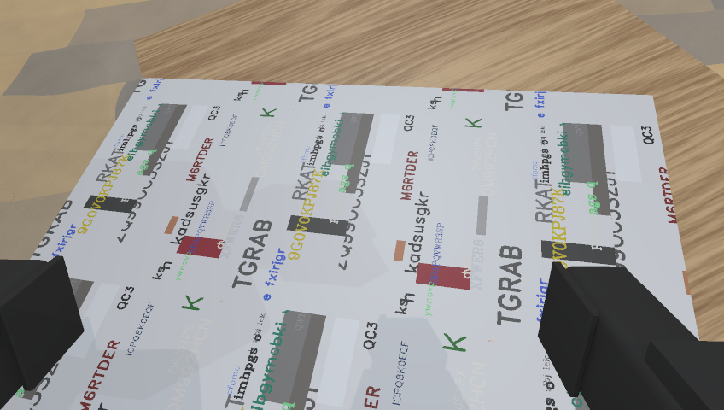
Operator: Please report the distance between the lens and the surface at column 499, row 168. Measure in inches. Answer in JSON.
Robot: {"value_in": 7.0}
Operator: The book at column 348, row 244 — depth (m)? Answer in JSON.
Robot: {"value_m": 0.168}
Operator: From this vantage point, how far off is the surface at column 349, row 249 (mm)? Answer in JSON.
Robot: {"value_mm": 167}
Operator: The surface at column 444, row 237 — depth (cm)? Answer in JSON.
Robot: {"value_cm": 16.4}
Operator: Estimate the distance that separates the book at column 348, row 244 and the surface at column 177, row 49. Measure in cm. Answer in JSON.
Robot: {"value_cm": 18.4}
